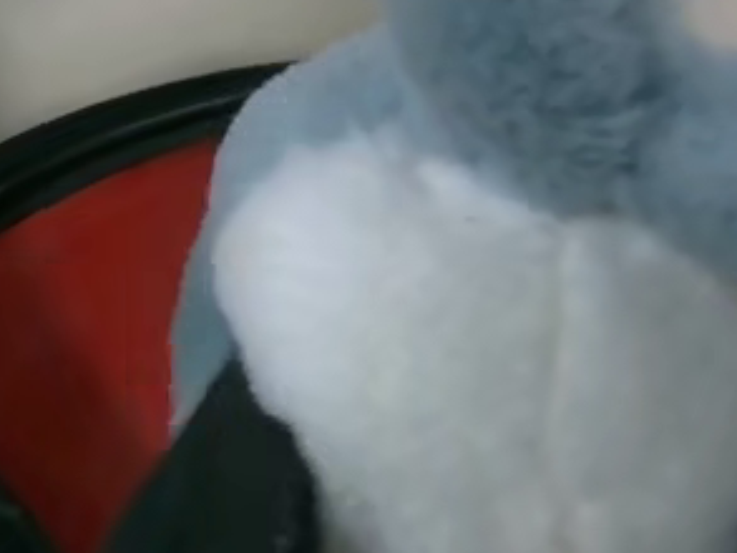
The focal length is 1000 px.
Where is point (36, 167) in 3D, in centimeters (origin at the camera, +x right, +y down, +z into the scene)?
(-5.6, -1.9, 16.5)

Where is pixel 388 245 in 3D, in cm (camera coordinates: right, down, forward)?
(0.1, -0.2, 6.5)

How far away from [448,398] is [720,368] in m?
0.017

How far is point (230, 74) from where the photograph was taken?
0.560 ft

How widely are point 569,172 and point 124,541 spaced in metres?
0.036

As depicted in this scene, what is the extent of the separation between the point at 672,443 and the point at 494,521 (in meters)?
0.012

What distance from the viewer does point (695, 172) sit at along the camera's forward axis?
0.058m

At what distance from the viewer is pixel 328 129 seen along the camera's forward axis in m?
0.070

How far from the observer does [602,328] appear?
6.1 centimetres

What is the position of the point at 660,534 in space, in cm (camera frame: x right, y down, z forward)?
(1.8, 1.6, 6.1)

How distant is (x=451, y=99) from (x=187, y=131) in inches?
4.46

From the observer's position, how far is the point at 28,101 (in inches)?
6.91

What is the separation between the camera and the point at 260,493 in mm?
62

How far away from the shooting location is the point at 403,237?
0.212 ft

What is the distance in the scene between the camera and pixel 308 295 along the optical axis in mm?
66

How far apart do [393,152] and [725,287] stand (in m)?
0.023

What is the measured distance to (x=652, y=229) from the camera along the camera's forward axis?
6.1cm
